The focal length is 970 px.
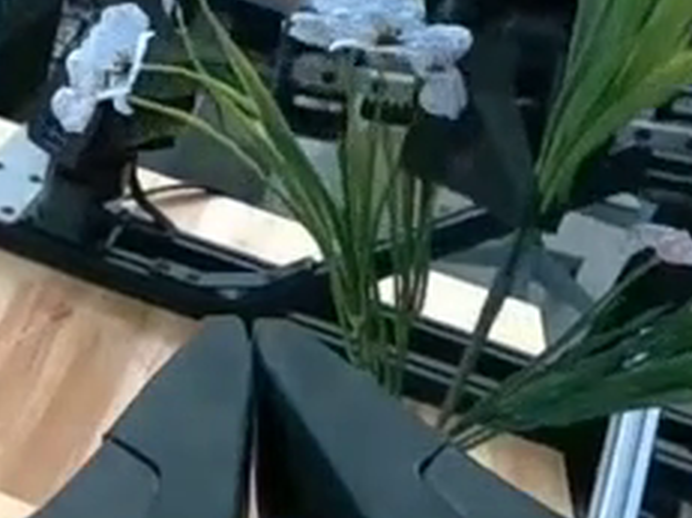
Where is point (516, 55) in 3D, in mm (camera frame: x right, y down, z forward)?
(61, -76, 371)

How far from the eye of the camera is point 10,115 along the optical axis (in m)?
1.939

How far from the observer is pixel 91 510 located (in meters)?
0.063

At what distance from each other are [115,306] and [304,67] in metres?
0.331

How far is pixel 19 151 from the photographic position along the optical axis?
2.384 feet

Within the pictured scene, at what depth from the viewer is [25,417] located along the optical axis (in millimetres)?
531

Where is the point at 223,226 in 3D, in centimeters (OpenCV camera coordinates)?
(-10.0, -2.6, 77.4)

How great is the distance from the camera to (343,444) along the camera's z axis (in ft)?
0.251

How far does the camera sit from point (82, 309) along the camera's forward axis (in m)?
0.633

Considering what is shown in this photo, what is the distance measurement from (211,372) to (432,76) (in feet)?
0.908

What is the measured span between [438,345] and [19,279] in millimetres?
299

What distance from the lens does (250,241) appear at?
771 mm

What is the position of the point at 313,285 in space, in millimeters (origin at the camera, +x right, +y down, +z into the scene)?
(-25, 18, 654)

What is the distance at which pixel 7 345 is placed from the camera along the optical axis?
1.890ft

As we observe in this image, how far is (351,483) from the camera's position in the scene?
71 mm
